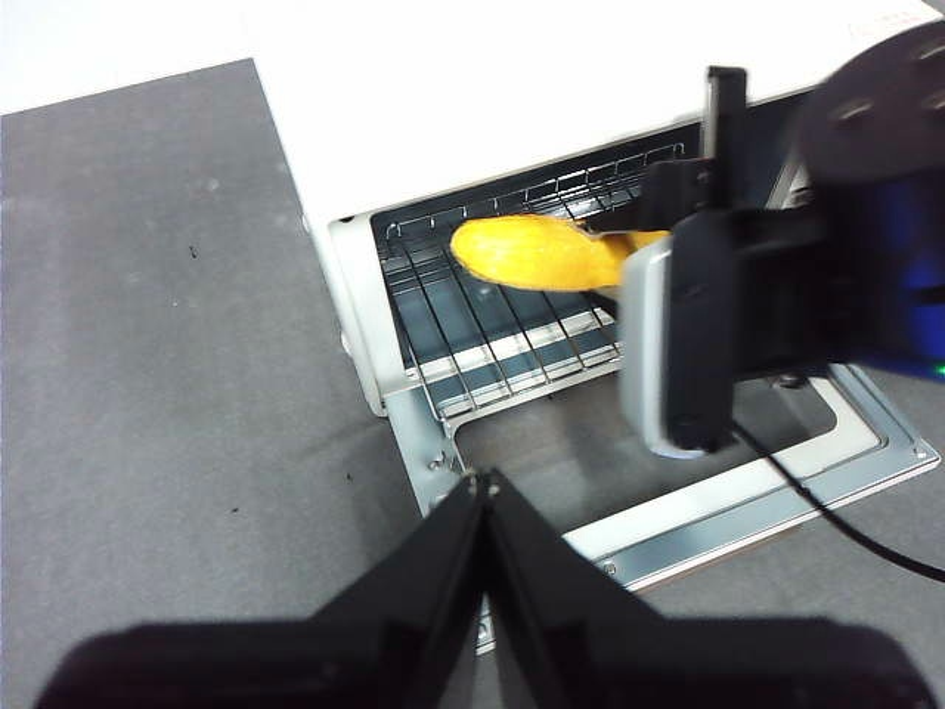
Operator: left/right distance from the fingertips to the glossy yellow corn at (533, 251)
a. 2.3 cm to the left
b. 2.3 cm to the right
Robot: b
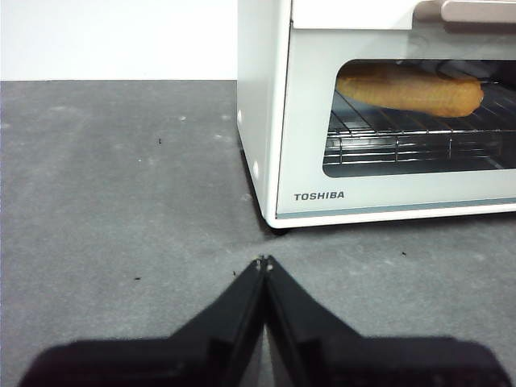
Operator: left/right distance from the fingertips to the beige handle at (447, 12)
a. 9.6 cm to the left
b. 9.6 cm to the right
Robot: b
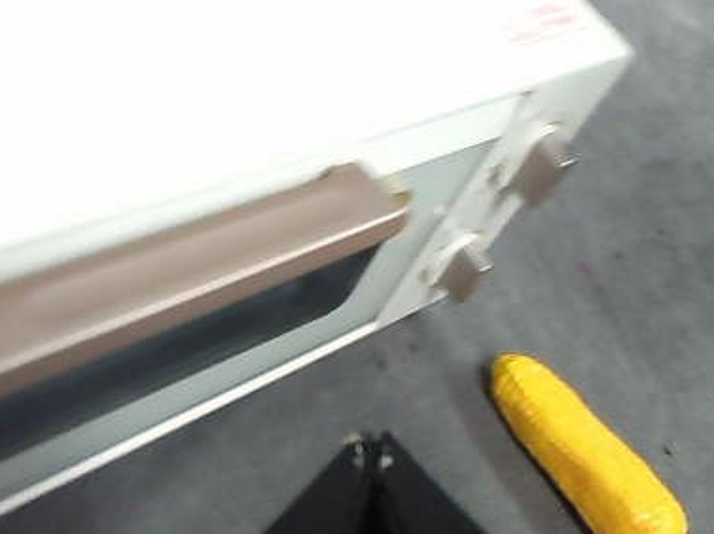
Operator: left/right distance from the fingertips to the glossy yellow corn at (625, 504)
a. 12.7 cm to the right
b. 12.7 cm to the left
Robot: a
